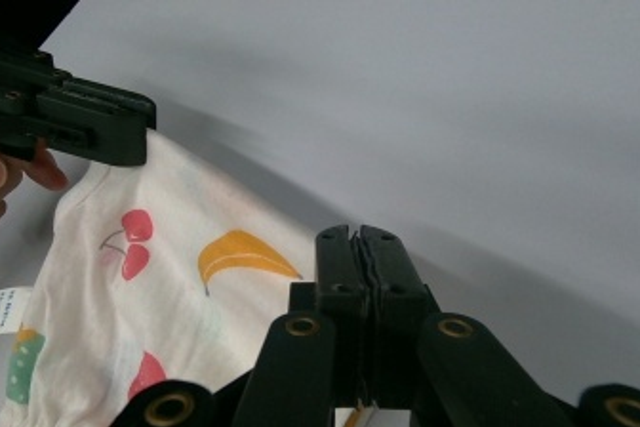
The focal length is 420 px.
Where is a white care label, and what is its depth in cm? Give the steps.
Pixel: (8, 300)
Edges: (0, 335), (12, 289)
Size in the image = √((12 − 0)² + (335 − 289)²) = 48 px
Physical size ≈ 2.7 cm
Distance = focal length × physical size / size in the image = 420 × 2.7 / 48 = 23.6 cm
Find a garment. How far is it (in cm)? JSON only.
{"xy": [176, 260], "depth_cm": 16.1}
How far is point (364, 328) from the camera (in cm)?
7.7
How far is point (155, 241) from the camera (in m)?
0.167
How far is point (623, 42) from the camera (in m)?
0.143
